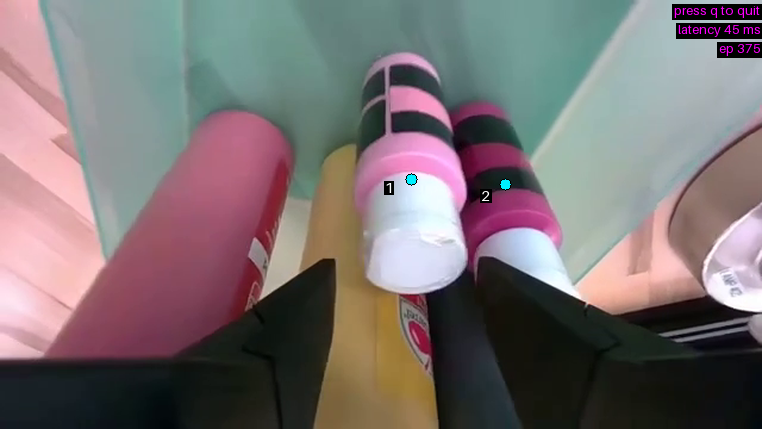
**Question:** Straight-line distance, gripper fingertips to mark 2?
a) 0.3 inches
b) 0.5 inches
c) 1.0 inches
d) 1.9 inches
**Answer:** d

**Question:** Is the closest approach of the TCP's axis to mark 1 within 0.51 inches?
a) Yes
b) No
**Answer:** b

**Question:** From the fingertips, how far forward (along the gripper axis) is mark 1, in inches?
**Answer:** 0.4 inches

